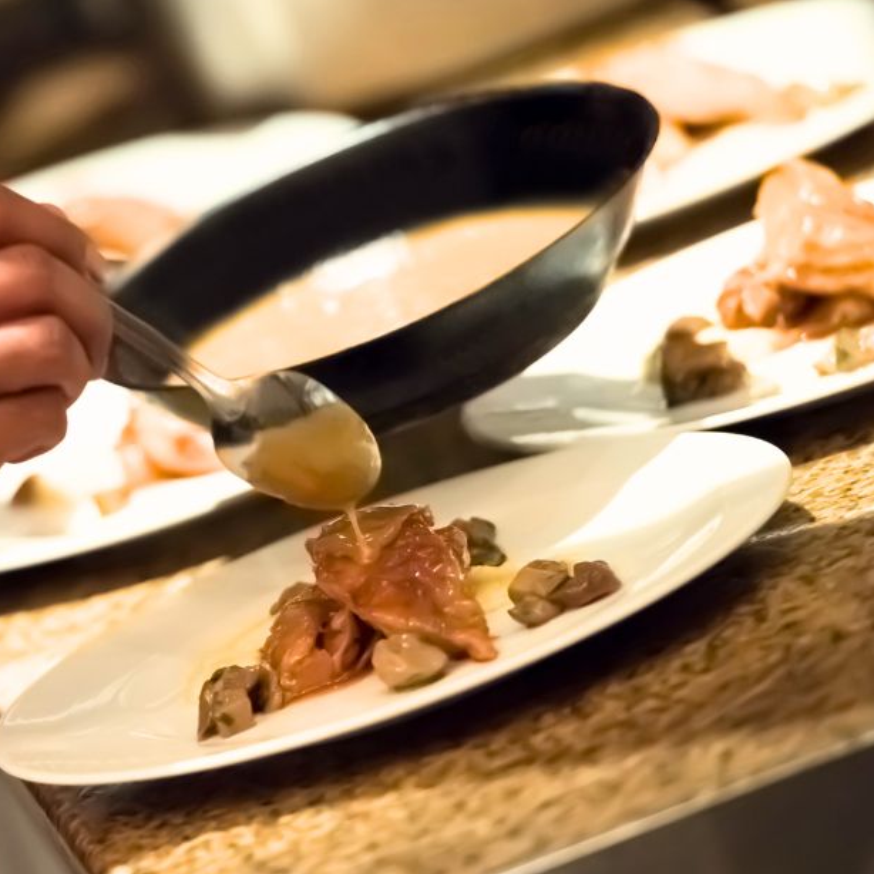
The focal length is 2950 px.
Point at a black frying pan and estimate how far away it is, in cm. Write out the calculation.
Position in the image: (412, 197)
Edges: (120, 376), (638, 171)
Size in the image = √((638 − 120)² + (376 − 171)²) = 557 px
True size ≈ 23.1 cm
Depth = focal length × true size / size in the image = 2950 × 23.1 / 557 = 122.3 cm
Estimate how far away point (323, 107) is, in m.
1.65
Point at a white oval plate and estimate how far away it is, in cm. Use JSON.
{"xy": [229, 605], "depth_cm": 105.8}
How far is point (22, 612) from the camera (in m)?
1.15
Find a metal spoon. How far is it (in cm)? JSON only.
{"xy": [239, 412], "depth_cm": 105.9}
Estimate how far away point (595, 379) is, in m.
1.15
